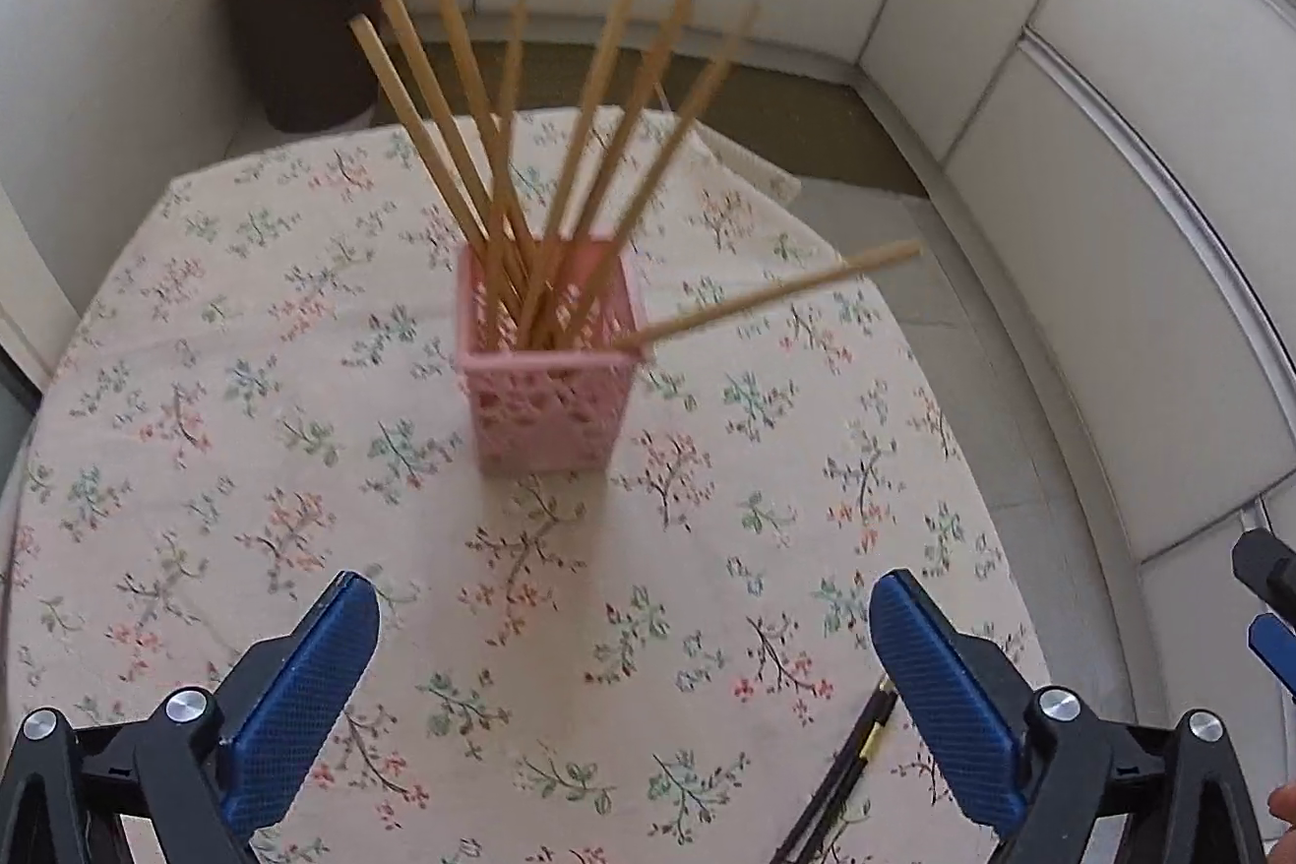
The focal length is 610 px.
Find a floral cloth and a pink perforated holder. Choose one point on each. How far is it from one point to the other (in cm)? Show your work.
Floral cloth: at (614, 680), depth ≈ 26.5 cm
Pink perforated holder: at (537, 409), depth ≈ 25.6 cm
Difference across the image ≈ 13.0 cm
Depth difference = 26.5 - 25.6 = 0.9 cm
Distance = sqrt(difference across the image^2 + depth difference^2) = sqrt(13.0^2 + 0.9^2) = 13.0 cm
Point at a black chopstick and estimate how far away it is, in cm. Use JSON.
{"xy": [827, 818], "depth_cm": 23.9}
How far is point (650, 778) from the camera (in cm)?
24.2
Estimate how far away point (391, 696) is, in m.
0.241
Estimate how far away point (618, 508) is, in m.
0.311
